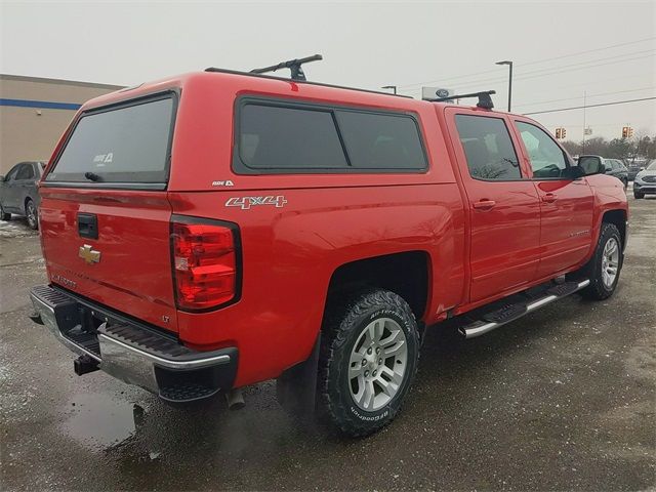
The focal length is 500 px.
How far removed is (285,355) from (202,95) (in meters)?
1.34

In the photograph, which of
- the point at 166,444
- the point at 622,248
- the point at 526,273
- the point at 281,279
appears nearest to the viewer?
the point at 281,279

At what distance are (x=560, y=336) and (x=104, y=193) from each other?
3997 mm

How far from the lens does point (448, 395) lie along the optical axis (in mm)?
3512

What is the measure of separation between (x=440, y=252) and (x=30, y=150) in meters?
28.0

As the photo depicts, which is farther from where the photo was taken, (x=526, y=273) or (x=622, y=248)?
(x=622, y=248)

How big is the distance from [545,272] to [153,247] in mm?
3545

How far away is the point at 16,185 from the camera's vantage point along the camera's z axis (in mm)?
12609

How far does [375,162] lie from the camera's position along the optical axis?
3082mm

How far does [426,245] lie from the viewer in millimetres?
3184

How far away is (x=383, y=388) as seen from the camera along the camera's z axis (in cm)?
309

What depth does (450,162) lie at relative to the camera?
11.5ft

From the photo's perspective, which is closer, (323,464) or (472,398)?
(323,464)

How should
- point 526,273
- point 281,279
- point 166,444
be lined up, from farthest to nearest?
point 526,273, point 166,444, point 281,279

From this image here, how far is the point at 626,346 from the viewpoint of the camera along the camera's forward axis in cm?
432

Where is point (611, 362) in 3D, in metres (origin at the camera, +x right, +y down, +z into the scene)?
(2.26, 0.93, 4.02)

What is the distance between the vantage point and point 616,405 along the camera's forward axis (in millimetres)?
3340

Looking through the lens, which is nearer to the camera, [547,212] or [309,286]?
[309,286]

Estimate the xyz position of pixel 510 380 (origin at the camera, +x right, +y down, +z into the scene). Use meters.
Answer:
(1.35, 1.00, 3.72)

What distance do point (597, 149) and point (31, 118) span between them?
60148mm

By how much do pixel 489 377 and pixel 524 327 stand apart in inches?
52.2

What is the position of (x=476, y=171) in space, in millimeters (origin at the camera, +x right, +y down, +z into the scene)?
(1087, -545, 3691)

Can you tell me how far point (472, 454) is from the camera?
9.21 ft
